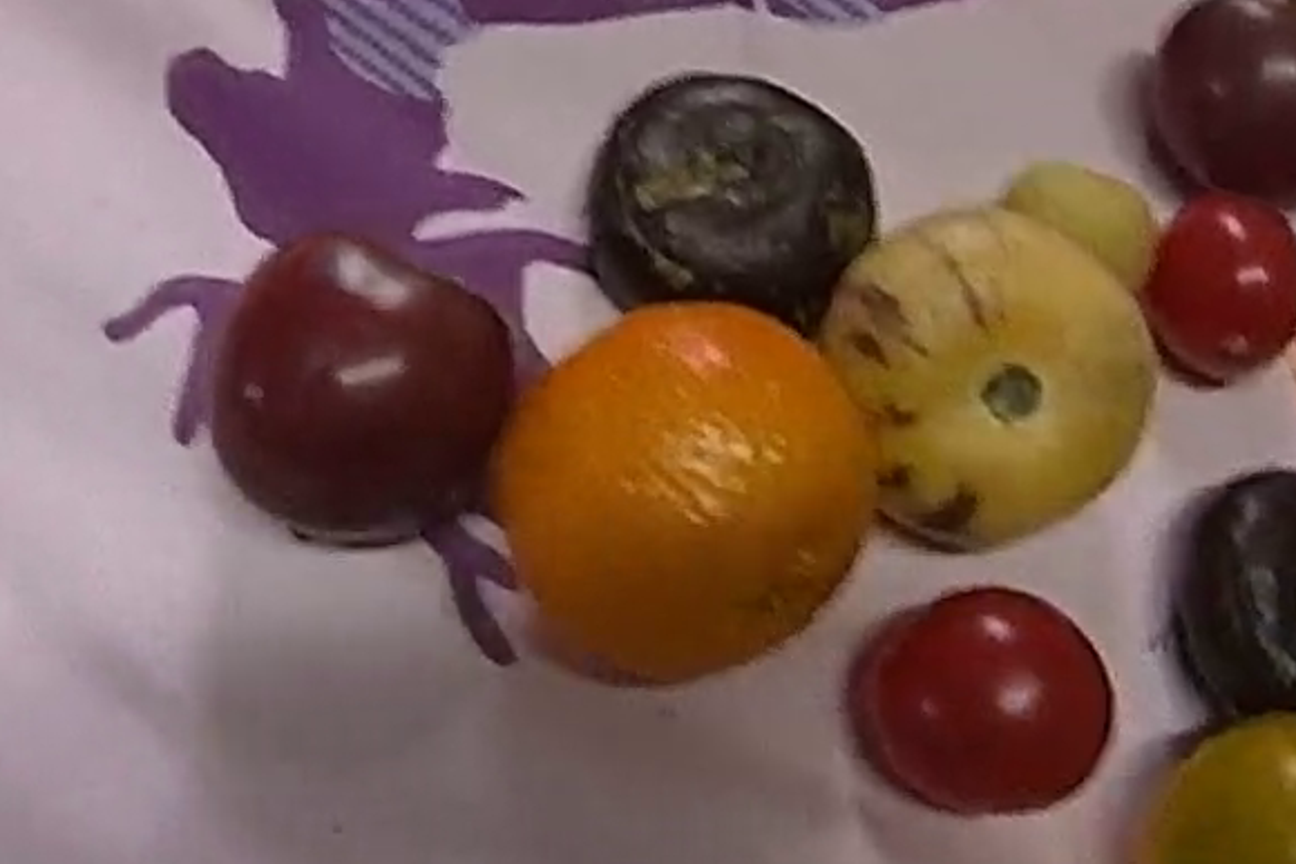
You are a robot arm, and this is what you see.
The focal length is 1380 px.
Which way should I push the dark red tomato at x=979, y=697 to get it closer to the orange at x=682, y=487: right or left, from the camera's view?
left
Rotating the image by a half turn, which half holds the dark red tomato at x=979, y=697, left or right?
left
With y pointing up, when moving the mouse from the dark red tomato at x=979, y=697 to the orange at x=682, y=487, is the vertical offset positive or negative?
positive
